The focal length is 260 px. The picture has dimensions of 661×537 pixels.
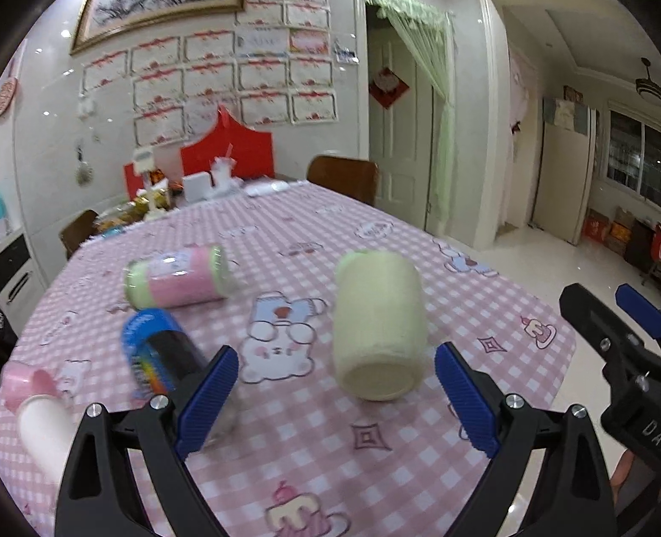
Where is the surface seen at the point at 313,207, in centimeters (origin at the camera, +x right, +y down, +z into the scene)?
(-4.2, -14.9, 62.6)

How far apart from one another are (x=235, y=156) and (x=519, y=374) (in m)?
1.166

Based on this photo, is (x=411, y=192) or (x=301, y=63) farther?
(x=411, y=192)

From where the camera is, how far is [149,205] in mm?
676

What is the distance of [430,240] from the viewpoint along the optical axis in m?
0.437

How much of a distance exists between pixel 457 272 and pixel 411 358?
0.238 m

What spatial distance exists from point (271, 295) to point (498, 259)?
221.8 cm

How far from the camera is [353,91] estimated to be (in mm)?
1317

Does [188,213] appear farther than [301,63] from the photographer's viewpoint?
No

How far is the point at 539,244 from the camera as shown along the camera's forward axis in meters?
2.214

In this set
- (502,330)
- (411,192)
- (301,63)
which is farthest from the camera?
(411,192)

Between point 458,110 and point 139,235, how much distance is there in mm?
2314

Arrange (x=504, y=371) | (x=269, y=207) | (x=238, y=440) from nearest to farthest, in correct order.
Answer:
1. (x=238, y=440)
2. (x=504, y=371)
3. (x=269, y=207)

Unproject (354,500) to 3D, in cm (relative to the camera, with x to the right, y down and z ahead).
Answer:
(1.4, 14.4, 11.5)

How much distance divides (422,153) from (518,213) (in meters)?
1.648

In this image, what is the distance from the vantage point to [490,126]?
153.8cm

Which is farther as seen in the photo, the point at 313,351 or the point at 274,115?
the point at 274,115

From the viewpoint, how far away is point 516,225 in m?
2.667

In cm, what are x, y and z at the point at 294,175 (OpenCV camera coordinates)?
(-20.1, -52.3, 139.8)

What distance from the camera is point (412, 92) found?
182.4 cm

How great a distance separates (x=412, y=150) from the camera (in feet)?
6.862

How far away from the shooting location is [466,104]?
5.327 ft

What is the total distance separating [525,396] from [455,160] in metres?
2.249
